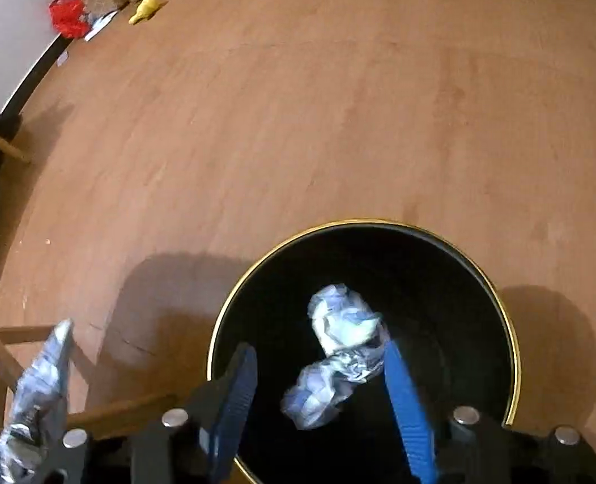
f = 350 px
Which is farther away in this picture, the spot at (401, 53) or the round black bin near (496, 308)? The spot at (401, 53).
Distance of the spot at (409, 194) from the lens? 53.9 centimetres.
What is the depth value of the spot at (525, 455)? 5.6 centimetres.
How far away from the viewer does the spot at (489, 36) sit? 63.6 centimetres.
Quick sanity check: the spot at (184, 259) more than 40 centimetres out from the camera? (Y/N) Y.
